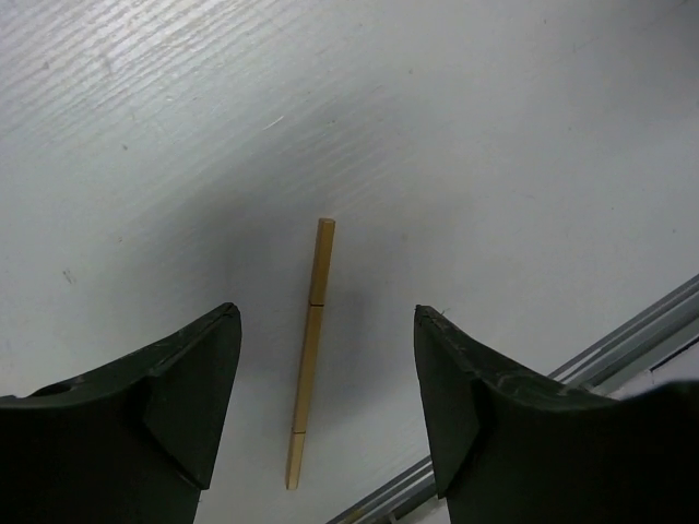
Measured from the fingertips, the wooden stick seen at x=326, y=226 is 5.2 cm away.
